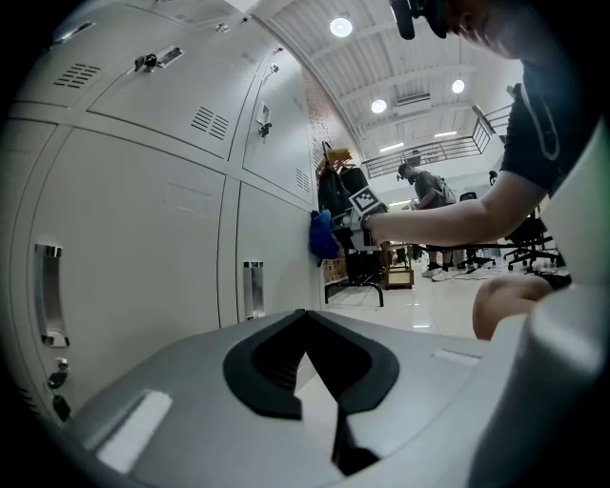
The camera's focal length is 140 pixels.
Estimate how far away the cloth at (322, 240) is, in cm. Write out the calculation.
True span ~ 15.5 cm
Endpoints: (314, 210), (328, 259)
Span in the image = sqrt((328 - 314)**2 + (259 - 210)**2) = 51 px
Depth = focal length * true span / span in the image = 140 * 15.5 / 51 = 42.5 cm
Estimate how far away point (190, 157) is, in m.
0.16
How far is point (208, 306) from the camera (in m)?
0.17
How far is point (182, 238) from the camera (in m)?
0.15
